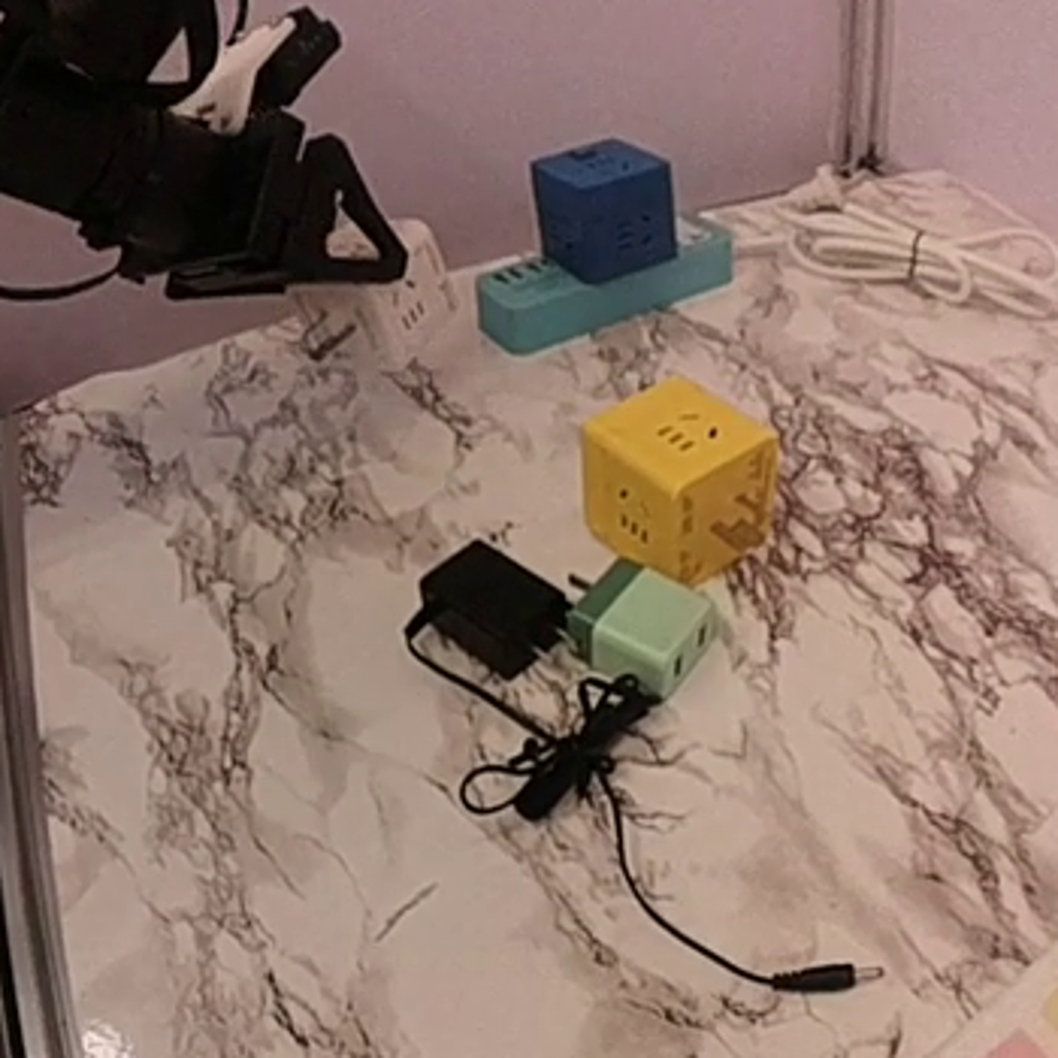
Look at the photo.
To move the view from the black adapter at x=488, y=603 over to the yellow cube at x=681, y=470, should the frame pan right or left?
Right.
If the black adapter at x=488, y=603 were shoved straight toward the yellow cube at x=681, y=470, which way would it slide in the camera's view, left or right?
Right.
